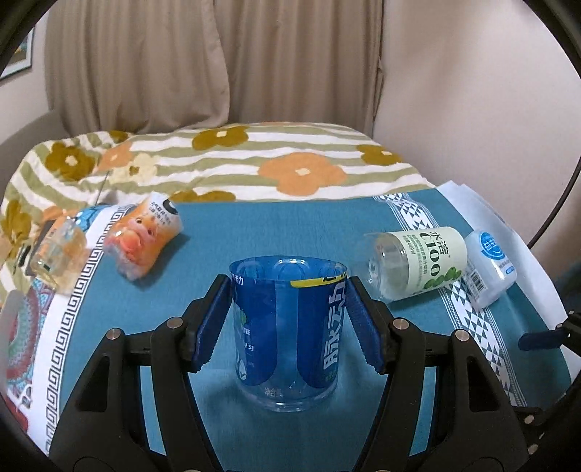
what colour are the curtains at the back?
beige-grey
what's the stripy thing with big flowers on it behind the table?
It looks like a floral bedspread or blanket laid over a bed.
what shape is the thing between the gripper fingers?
It's roughly cylindrical, with a rounded lower end.
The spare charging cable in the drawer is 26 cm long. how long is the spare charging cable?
26 cm
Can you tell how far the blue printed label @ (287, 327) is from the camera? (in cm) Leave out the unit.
8.7
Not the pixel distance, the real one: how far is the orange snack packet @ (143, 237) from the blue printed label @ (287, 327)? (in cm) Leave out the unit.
16.3
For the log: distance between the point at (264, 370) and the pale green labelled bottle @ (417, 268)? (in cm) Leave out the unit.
13.4
